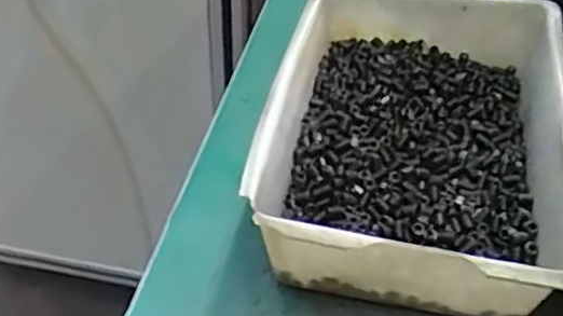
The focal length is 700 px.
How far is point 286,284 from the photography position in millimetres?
309

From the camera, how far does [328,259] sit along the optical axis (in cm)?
27.8

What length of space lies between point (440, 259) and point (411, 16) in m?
0.184

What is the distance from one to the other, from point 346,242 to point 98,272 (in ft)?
2.902

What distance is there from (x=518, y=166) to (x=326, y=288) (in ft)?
0.396

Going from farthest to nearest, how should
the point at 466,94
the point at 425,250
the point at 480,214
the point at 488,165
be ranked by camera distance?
the point at 466,94, the point at 488,165, the point at 480,214, the point at 425,250

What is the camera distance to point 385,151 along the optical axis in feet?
1.110

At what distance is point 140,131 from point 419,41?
49.4 centimetres

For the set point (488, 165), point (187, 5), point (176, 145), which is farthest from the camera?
point (176, 145)

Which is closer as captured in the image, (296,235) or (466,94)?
(296,235)

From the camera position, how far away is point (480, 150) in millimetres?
357

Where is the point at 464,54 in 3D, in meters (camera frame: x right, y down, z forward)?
(0.107, -0.060, 0.404)

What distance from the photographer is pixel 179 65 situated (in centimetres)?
80.6

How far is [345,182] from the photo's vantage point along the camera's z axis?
0.323 metres

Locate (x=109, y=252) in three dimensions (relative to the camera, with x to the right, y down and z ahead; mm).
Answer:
(-245, 136, 1010)

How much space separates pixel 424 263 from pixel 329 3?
197 mm

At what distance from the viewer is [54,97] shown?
831mm

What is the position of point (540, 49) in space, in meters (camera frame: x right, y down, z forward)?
(0.142, -0.060, 0.377)

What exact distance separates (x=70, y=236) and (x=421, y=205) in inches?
30.93

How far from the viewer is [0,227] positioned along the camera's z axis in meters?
1.035

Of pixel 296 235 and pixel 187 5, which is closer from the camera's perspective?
pixel 296 235

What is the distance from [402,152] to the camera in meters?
0.342

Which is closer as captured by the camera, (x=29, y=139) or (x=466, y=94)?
(x=466, y=94)
